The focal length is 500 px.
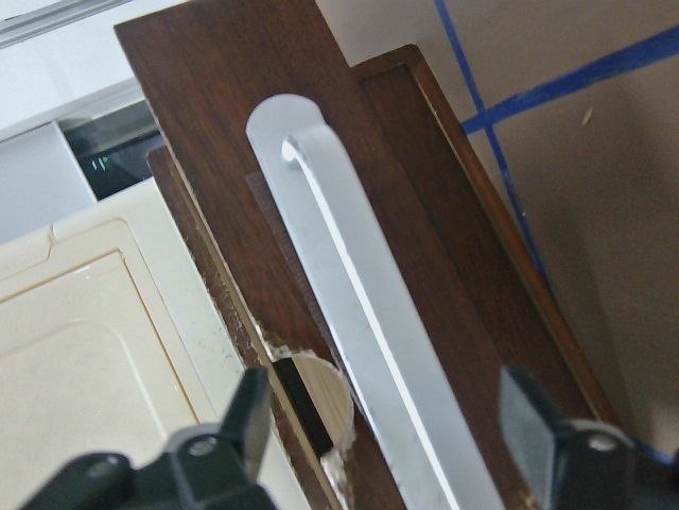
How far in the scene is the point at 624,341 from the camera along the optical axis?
297 mm

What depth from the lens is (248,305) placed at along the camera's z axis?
18.8 cm

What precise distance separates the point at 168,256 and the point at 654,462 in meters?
0.292

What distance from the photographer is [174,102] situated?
19.2cm

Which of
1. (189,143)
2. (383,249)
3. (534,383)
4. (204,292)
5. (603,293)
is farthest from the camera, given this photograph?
(204,292)

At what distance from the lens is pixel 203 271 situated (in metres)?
0.322

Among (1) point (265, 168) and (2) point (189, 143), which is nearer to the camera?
(1) point (265, 168)

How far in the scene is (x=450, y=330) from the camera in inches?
7.94

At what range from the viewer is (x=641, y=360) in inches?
11.42

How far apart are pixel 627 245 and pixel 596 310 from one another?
6.5 cm

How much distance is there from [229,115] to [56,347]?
210 mm

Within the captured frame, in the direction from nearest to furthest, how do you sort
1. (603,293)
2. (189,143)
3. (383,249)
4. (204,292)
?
(383,249) → (189,143) → (603,293) → (204,292)

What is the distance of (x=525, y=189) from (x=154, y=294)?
24.8 centimetres

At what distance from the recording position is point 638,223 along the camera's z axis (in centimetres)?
24.4

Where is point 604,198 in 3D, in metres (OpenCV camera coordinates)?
(0.133, -0.029, 0.257)

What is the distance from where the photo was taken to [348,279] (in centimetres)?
15.3

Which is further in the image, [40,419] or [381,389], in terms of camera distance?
[40,419]

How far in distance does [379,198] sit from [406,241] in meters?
0.021

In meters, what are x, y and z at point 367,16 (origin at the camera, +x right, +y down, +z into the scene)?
(0.016, -0.197, 0.413)

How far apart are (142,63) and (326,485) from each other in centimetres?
18.5

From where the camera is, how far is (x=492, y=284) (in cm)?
33.9

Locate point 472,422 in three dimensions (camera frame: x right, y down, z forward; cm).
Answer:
(4.9, 6.6, 19.5)

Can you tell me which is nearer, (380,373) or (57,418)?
(380,373)
